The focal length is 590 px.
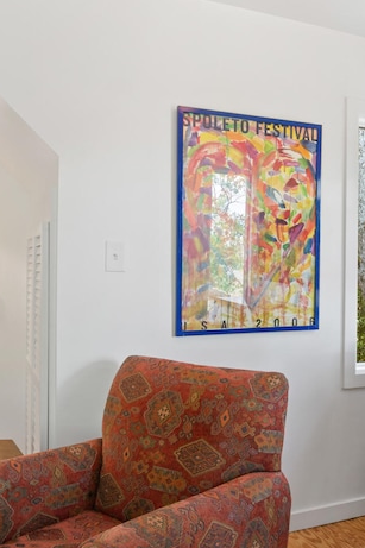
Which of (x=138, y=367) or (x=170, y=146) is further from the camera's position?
(x=170, y=146)

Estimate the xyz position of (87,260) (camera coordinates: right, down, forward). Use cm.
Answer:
(-37, -5, 244)

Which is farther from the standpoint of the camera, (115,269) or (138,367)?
(115,269)

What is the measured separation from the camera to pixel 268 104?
8.88 feet

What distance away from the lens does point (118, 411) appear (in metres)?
2.00

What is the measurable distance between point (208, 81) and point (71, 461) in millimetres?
1671

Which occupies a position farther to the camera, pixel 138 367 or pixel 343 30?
pixel 343 30

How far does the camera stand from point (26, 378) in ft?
10.7

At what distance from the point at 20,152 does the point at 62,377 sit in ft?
3.49

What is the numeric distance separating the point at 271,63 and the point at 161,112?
61cm

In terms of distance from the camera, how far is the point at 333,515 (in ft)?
9.17

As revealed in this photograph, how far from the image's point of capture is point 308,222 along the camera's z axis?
2772 mm

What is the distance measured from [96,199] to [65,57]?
0.56 meters

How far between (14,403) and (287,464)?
1572 mm

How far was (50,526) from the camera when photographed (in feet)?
5.92

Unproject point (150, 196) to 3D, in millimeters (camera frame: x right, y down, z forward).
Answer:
(-129, -327, 2525)

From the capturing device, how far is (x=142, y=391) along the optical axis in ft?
6.50

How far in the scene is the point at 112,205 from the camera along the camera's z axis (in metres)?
2.47

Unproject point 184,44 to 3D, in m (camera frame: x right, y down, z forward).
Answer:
(0.02, -1.00, 2.57)

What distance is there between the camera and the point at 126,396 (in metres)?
2.01

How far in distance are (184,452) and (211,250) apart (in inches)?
40.9
